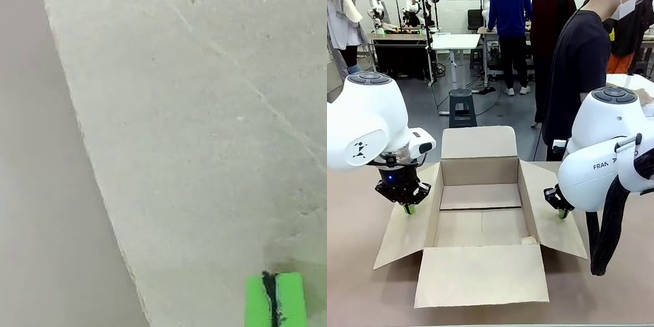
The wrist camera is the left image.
### Given 0.07 meters, is point <144, 110> nearer the camera than that?
a: No
b: Yes
a

### Which is at less depth: point <269, 199> or point <66, 276>?
a: point <269, 199>
b: point <66, 276>
a

### quick q: point <283, 48> farther from cam than point <110, 109>?
a: No
b: Yes
a

### Estimate the camera's range to point <118, 142>.
a: 0.108 meters
b: 0.070 meters
c: 0.263 meters
d: 0.169 meters
d

### Taking 0.4 meters as the threshold, is point <108, 174> beyond it from the camera?
a: Yes
b: No
b

### How much is the distance from point <66, 276> to point <283, 48>?
a: 0.120 meters
b: 0.174 meters
b

### Determine the distance from point <118, 142> to point <110, 109>.
a: 0.011 meters
b: 0.024 meters
a

